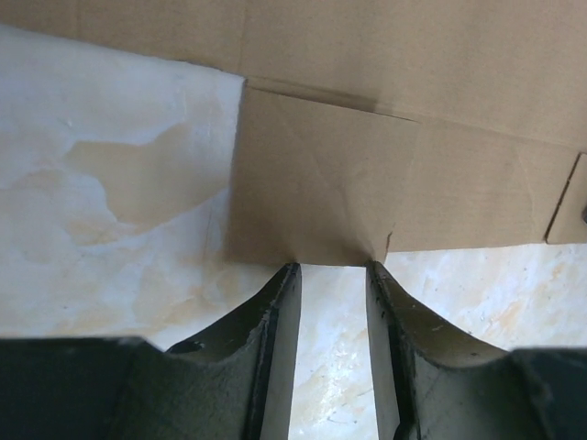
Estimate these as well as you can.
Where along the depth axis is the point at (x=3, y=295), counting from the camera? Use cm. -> 11.4
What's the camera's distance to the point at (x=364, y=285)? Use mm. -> 175
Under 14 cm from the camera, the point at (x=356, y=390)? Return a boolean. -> False
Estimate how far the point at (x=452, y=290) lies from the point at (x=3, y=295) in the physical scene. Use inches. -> 7.4
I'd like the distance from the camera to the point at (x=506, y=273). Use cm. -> 22.4
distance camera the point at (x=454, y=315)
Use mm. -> 216
